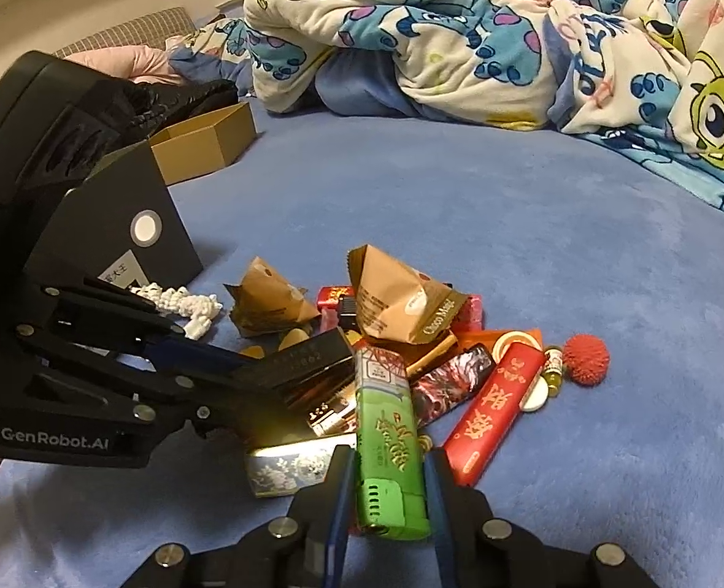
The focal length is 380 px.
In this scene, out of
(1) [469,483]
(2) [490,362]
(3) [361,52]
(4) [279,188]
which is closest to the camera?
(1) [469,483]

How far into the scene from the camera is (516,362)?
15.2cm

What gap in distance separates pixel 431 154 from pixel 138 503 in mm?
425

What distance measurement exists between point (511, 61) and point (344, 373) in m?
0.488

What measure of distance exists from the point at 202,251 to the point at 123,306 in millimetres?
188

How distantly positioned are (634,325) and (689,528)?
121 mm

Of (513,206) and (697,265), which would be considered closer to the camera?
(697,265)

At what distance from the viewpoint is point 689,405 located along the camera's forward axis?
124 mm

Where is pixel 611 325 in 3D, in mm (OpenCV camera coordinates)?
(139, 13, 178)

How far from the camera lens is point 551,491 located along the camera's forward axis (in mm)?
117

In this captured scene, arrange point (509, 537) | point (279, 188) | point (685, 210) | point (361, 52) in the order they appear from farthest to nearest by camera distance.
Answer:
point (361, 52)
point (279, 188)
point (685, 210)
point (509, 537)

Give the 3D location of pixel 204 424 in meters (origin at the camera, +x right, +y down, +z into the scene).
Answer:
(-0.061, 0.047, 0.128)

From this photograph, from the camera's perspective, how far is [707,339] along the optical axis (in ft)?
0.496

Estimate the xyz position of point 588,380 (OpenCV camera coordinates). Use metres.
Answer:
(0.103, 0.036, 0.147)

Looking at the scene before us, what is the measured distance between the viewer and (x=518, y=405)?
0.140 metres

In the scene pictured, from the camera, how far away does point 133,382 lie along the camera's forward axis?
9.9 cm

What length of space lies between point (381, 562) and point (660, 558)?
4.30 inches

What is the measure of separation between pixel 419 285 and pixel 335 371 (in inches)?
2.06

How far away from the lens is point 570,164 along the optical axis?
0.358m

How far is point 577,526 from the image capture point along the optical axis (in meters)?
0.102

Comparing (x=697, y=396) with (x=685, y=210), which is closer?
(x=697, y=396)

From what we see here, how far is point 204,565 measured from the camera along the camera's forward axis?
61 mm

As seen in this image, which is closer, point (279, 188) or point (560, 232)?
point (560, 232)
